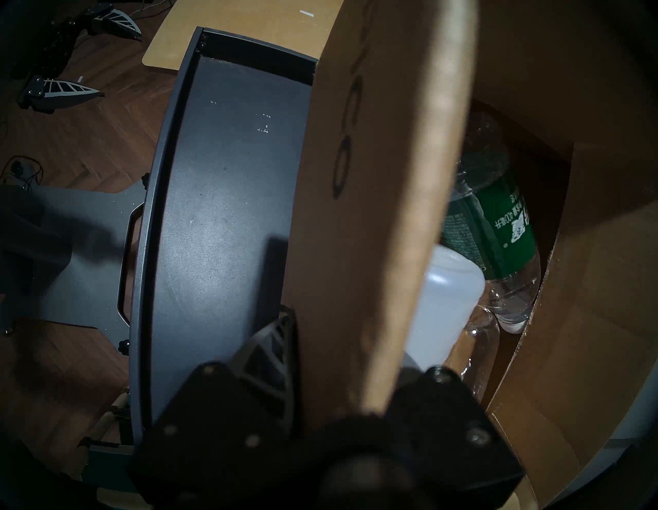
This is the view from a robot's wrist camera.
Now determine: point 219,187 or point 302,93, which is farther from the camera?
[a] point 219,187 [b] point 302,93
[b] point 302,93
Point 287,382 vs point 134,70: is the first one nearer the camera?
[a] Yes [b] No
[a] Yes
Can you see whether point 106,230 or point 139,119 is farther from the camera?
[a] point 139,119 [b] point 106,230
[a] point 139,119
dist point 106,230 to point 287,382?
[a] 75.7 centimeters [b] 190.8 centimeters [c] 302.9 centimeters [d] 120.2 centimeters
[d] 120.2 centimeters
